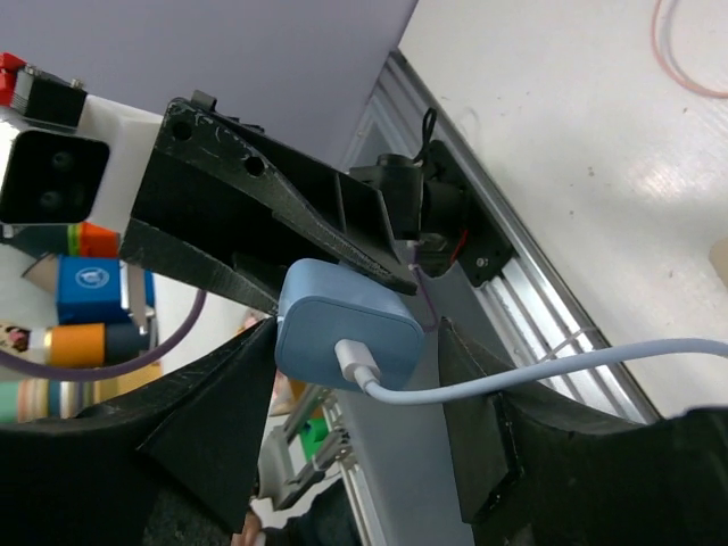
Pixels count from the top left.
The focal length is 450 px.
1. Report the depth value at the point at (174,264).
Approximately 195 mm.
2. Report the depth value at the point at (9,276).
Approximately 2449 mm.
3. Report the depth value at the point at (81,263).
Approximately 2491 mm.
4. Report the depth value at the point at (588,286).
Approximately 408 mm.
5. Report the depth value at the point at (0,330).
Approximately 2137 mm.
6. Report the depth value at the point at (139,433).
Approximately 61 mm.
